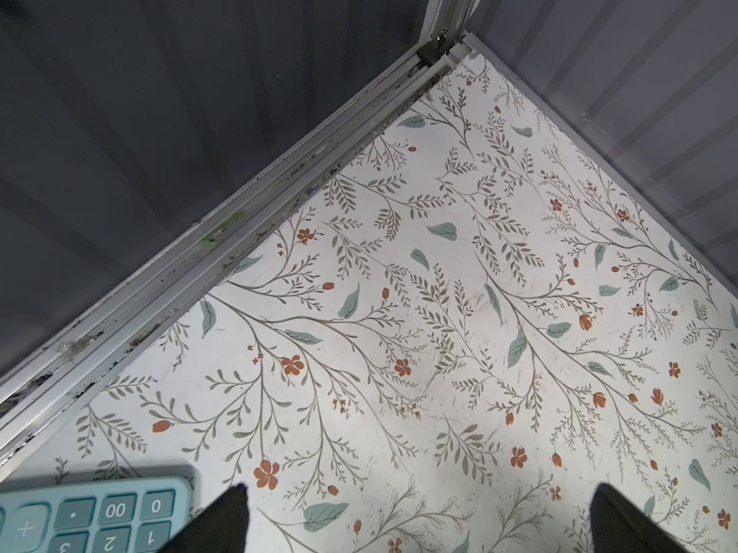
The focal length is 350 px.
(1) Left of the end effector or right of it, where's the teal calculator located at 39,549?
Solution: left
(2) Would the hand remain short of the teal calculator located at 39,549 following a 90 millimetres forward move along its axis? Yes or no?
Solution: no
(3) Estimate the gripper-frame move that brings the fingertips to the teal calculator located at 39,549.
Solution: 216 millimetres left / 117 millimetres down / 60 millimetres forward
